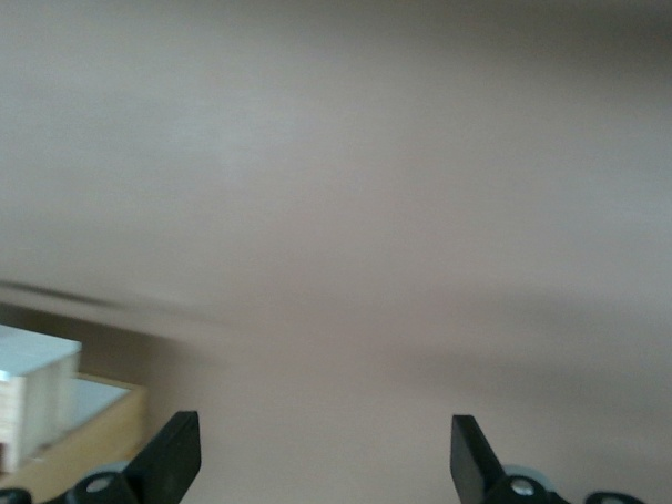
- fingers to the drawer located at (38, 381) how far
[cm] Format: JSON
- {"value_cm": 35.7}
